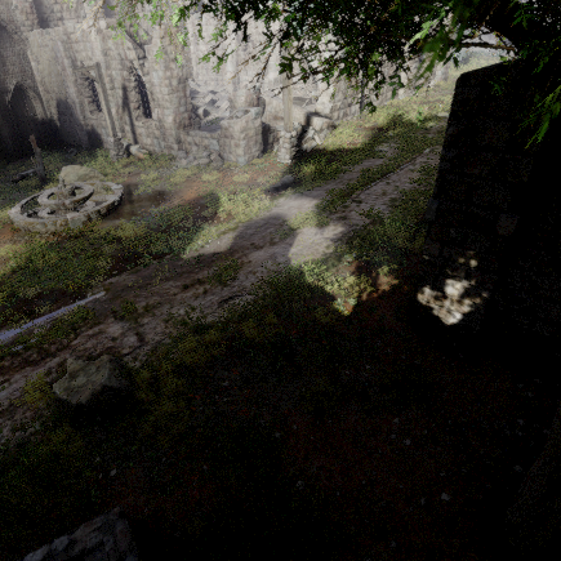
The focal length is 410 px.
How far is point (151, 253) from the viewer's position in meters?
12.0

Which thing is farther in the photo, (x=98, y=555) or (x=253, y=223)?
(x=253, y=223)

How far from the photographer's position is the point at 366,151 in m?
18.4

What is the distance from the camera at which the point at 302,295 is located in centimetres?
964

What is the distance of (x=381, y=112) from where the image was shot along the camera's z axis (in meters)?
23.1

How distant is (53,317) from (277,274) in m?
5.58

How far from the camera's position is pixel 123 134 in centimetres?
2351

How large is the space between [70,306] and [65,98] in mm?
23387

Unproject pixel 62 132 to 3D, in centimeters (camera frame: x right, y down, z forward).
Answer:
(-1620, -1104, 2898)

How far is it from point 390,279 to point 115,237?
8.55 m

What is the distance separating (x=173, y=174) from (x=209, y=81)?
937 inches

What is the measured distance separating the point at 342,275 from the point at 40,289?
811 cm

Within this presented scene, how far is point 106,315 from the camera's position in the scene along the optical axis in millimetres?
9453

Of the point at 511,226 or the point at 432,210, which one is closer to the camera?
the point at 511,226

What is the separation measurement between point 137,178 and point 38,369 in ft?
39.5

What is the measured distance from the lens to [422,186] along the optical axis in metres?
14.7

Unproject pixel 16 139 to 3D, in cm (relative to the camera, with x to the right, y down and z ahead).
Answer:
(-1887, -1006, 2745)

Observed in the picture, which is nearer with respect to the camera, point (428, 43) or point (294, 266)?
point (428, 43)

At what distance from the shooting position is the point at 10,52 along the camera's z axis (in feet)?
84.5

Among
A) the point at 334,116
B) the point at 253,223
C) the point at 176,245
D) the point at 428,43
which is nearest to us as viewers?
the point at 428,43

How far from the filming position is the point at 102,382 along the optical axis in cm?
722

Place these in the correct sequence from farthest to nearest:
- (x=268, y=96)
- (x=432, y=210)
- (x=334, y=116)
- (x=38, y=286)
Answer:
(x=268, y=96) > (x=334, y=116) > (x=38, y=286) > (x=432, y=210)

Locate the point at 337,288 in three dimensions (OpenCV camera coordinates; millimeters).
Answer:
(1312, 184, 10096)
